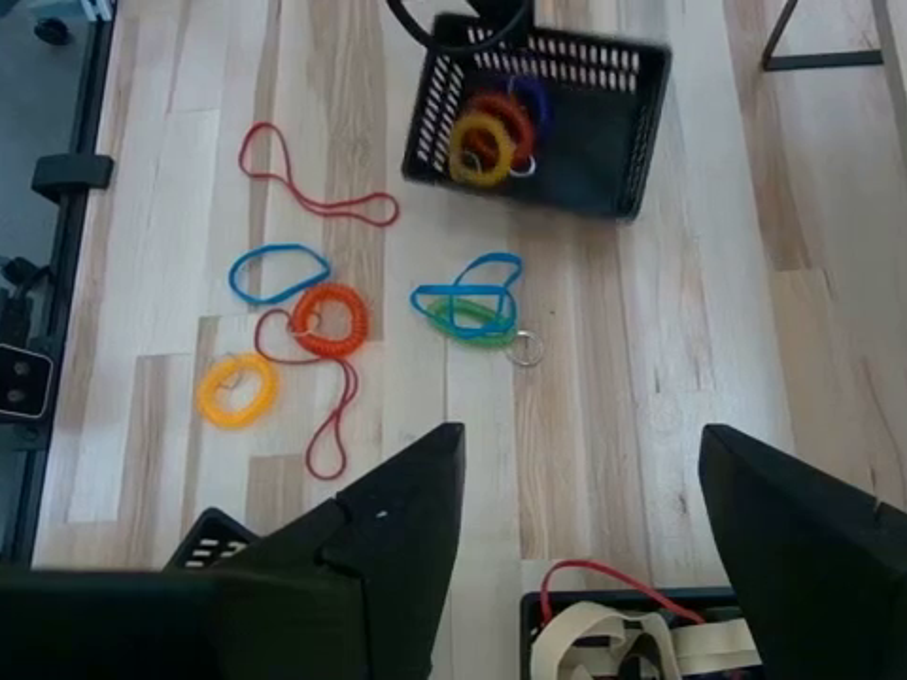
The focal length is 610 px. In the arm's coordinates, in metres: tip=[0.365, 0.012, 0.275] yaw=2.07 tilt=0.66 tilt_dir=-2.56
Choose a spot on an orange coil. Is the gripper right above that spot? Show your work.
Orange coil: at (329, 348)
Where the gripper would land: (571, 509)
Gap right in the picture ≈ -0.162 m
Gap up in the picture ≈ 0.104 m
Picture right, in the arm's axes = (cos(yaw), sin(yaw)) = (cos(2.07), sin(2.07)) = (-0.479, 0.878)
Picture up, in the arm's axes = (-sin(yaw), cos(yaw)) = (-0.878, -0.479)
Move = gap right · picture right + gap up · picture up = -0.162 · (-0.479, 0.878) + 0.104 · (-0.878, -0.479) = (-0.014, -0.192) m
Goal = tip + move = (0.365, 0.012) + (-0.014, -0.192) = (0.351, -0.180) m
Distance to move = √((-0.014)² + (-0.192)²) = 0.193 m
Lined up (within 0.02 m)? 0.193 ≥ 0.02, so no
